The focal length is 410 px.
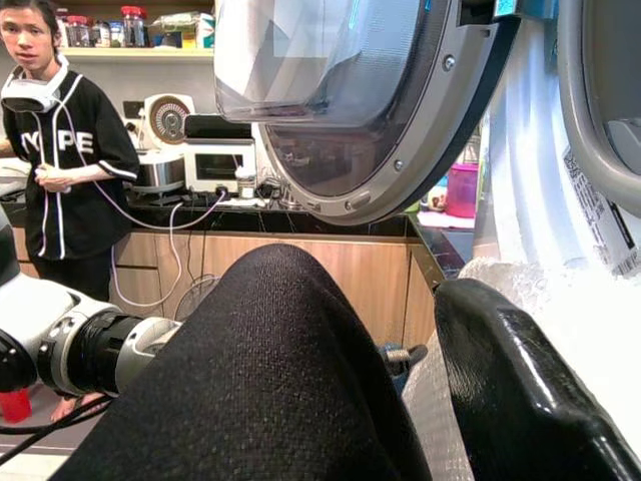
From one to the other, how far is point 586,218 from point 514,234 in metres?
0.05

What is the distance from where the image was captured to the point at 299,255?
117mm

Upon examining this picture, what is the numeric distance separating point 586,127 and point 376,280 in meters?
1.11

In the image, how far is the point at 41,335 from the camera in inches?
10.95

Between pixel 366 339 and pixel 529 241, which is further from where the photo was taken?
pixel 529 241

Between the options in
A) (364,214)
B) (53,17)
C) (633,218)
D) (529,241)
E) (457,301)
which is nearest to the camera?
(457,301)

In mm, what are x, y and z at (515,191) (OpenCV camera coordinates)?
(142, -34, 294)

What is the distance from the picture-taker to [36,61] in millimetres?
1049

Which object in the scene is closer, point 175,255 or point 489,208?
point 489,208

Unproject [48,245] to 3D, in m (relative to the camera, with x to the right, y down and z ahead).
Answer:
(-0.806, 0.018, 1.197)

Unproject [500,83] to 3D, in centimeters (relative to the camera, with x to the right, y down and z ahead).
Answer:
(13.9, -12.0, 31.0)

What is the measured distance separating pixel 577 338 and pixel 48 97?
4.230 feet

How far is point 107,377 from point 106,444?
240mm

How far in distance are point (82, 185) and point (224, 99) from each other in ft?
2.79

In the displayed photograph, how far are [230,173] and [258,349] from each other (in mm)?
1351

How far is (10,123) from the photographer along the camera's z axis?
114.9 cm

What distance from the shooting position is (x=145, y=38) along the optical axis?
131.6 centimetres

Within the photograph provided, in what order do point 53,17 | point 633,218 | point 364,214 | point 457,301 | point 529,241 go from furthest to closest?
point 53,17 → point 364,214 → point 529,241 → point 633,218 → point 457,301

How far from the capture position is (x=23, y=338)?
0.892 feet

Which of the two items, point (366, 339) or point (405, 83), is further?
point (405, 83)

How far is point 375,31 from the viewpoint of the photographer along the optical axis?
30.8 cm

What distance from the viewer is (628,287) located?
0.18 metres

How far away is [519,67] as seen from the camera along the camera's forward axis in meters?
0.30
